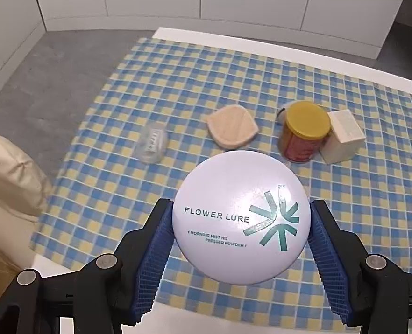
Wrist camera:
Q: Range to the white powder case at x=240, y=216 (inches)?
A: I'd estimate 4.4 in.
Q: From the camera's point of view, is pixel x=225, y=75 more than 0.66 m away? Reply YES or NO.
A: NO.
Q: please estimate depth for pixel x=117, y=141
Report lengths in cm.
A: Estimated at 37.9 cm.
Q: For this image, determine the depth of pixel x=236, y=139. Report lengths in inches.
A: Its depth is about 14.3 in.
